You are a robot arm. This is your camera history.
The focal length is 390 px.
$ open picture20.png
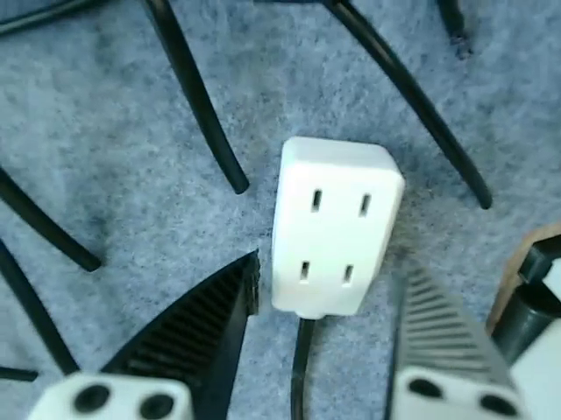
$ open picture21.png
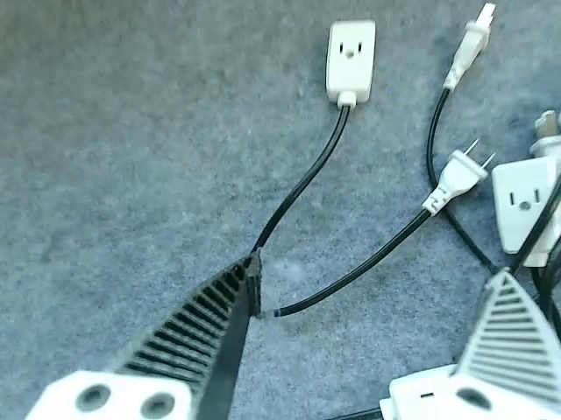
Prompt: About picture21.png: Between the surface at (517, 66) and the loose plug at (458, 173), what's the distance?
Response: 0.093 meters

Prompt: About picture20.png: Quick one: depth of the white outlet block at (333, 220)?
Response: 0.109 meters

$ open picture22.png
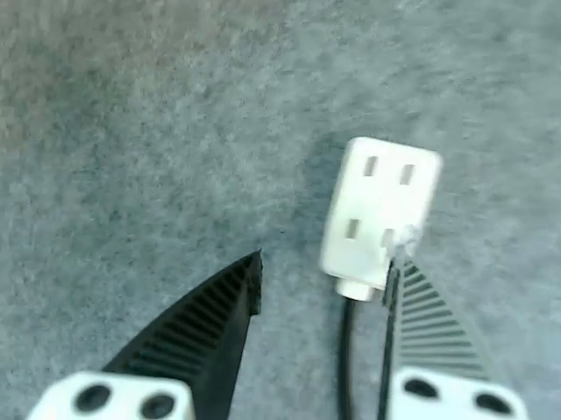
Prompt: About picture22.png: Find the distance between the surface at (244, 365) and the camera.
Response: 0.164 meters

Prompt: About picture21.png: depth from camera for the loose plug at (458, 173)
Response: 0.236 meters

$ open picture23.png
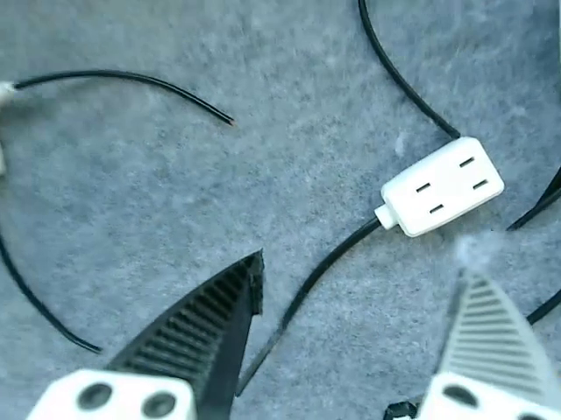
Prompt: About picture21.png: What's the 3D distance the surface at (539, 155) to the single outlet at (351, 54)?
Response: 0.131 meters

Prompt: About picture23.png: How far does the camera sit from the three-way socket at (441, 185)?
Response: 0.182 meters

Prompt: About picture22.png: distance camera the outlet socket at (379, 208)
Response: 0.139 meters

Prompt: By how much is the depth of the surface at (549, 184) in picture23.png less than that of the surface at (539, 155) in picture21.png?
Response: 0.036 meters

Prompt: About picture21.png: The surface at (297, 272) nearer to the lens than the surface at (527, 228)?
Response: No

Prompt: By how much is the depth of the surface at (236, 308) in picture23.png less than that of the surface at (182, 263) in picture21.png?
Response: 0.167 meters

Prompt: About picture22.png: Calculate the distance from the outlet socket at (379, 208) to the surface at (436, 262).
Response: 0.031 meters

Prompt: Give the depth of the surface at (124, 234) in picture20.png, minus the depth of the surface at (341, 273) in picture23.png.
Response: -0.087 meters

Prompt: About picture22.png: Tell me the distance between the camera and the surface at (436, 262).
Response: 0.147 meters

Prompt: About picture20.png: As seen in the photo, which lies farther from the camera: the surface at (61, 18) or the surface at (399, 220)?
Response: The surface at (399, 220)

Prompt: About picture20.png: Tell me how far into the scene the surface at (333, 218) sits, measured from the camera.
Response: 0.109 meters

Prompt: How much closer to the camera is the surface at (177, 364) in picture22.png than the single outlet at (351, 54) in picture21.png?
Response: 0.181 meters

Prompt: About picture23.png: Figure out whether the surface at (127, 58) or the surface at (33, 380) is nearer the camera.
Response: The surface at (127, 58)

